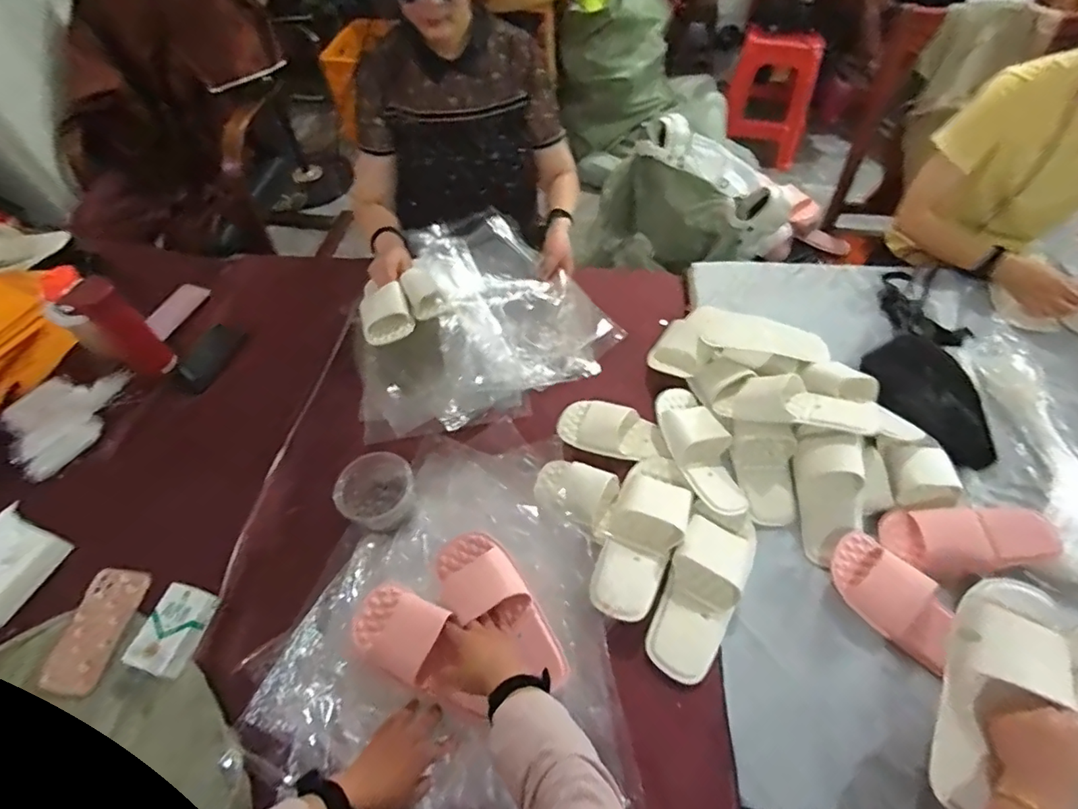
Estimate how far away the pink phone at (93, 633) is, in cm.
73.1
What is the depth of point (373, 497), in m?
0.777
